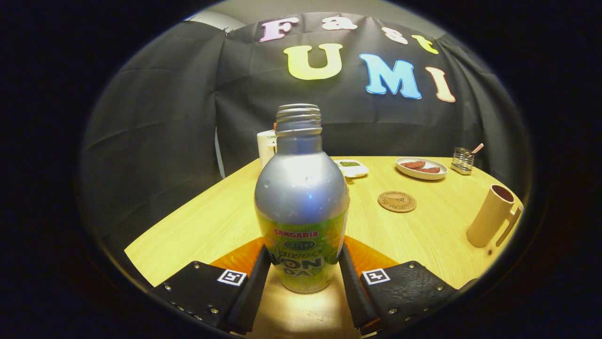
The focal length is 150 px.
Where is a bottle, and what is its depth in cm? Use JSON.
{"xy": [302, 189], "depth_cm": 7.9}
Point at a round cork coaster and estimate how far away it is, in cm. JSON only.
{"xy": [396, 201], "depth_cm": 30.5}
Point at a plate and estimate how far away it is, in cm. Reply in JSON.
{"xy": [410, 172], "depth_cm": 41.1}
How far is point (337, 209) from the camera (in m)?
0.085
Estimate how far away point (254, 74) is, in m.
0.621
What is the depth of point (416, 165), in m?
0.463
